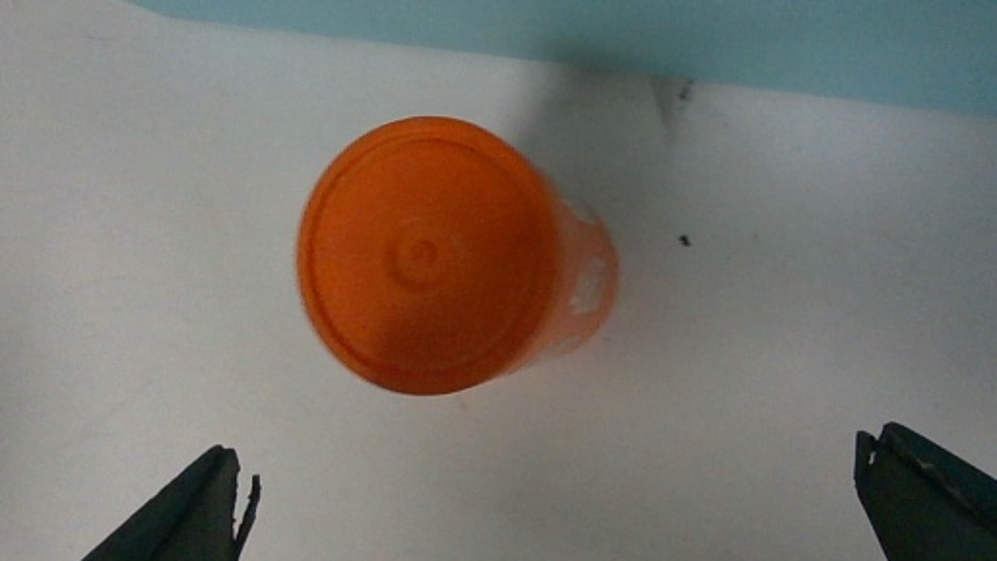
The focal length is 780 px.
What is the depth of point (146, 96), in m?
0.239
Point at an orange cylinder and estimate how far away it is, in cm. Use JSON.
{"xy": [449, 270], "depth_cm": 13.0}
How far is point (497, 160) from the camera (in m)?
0.129
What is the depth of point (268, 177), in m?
0.227
